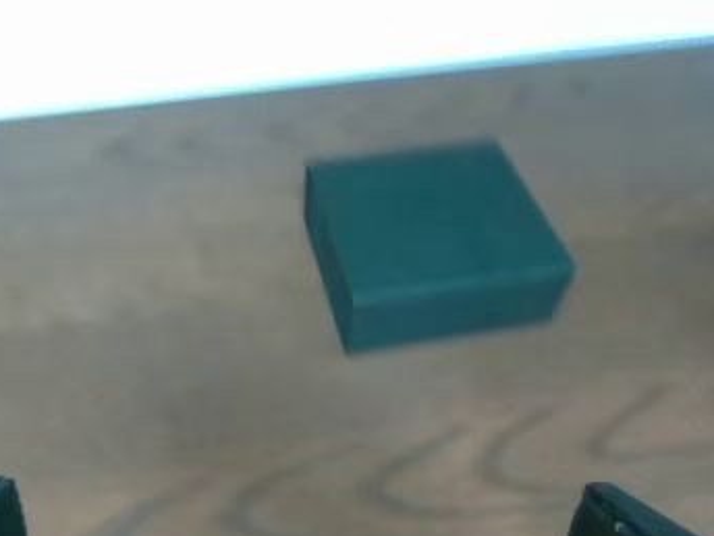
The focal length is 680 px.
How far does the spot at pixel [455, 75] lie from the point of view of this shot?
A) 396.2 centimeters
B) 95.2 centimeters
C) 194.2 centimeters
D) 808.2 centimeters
B)
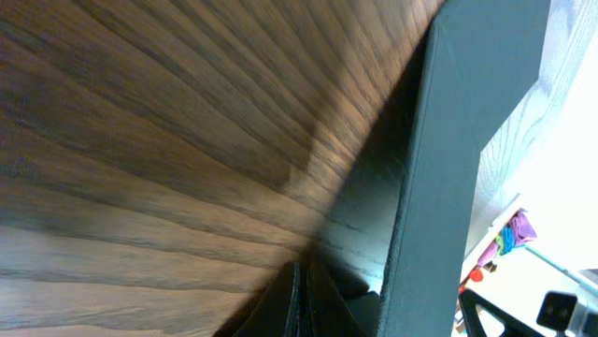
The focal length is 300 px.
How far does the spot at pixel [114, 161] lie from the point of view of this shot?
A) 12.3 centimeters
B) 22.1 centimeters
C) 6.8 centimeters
C)
